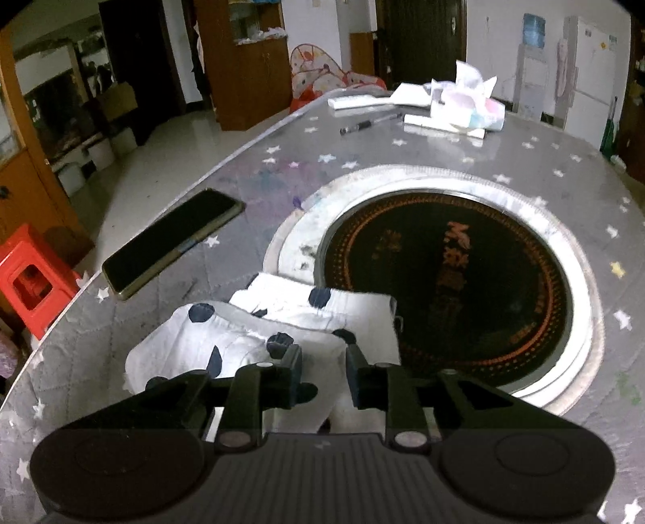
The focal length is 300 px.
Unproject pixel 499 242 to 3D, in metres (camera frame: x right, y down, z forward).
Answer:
(0.172, -0.036, 0.252)

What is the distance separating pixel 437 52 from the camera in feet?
8.40

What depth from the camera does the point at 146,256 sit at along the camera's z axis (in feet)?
0.89

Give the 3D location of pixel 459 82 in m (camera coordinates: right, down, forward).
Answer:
(0.226, -0.324, 0.376)

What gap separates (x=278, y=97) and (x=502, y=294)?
3.08 metres

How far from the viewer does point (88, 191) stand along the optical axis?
7.088ft

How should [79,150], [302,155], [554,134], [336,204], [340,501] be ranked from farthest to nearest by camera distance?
[79,150]
[554,134]
[302,155]
[336,204]
[340,501]

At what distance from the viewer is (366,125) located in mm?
456

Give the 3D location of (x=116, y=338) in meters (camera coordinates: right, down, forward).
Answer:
(-0.177, 0.051, 0.212)

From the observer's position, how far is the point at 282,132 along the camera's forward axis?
476mm

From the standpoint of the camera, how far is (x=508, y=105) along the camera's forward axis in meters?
2.53

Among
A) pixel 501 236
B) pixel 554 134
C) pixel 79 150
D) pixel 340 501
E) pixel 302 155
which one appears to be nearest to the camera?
pixel 340 501

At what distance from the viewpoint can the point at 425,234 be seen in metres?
0.27

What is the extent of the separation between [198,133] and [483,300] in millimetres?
3155

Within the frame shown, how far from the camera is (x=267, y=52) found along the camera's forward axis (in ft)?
7.26

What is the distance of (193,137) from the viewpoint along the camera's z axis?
2.55 m

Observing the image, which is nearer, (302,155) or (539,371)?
(539,371)

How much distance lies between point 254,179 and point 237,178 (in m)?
0.03

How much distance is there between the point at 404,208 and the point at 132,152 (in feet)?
11.41

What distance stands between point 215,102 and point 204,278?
2.79 meters

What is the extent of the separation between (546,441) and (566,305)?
219 mm

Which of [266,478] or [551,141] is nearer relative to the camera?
[266,478]

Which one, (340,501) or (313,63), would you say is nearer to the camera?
(340,501)
